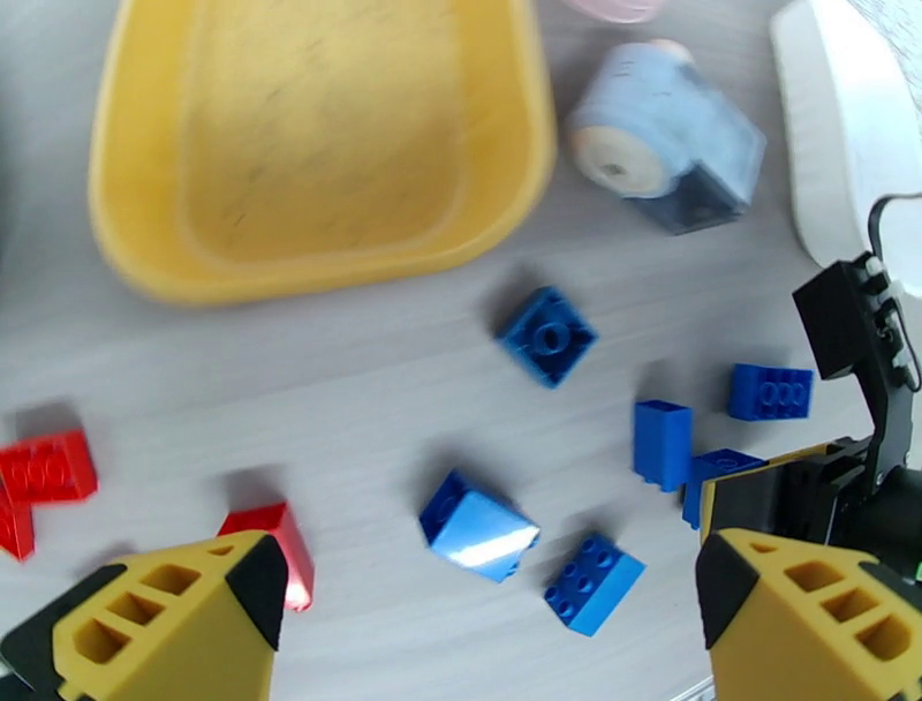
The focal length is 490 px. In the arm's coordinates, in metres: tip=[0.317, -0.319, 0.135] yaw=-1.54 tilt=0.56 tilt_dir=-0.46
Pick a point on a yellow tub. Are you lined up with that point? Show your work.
Yellow tub: pixel (138, 231)
Where the gripper would land: (399, 453)
Offset right in the image ~ -0.105 m
Offset up in the image ~ 0.088 m
Image right, in the arm's axes = (cos(yaw), sin(yaw)) = (cos(-1.54), sin(-1.54)) = (0.031, -1.000)
Image up, in the arm's axes = (-sin(yaw), cos(yaw)) = (1.000, 0.031)
Move = offset right * image right + offset up * image up = -0.105 * (0.031, -1.000) + 0.088 * (1.000, 0.031) = (0.085, 0.108) m
Target = tip + move = (0.317, -0.319) + (0.085, 0.108) = (0.402, -0.211) m
Length of the move = sqrt(0.085**2 + 0.108**2) = 0.137 m
Lined up (within 0.02 m)? 0.137 >= 0.02, so no
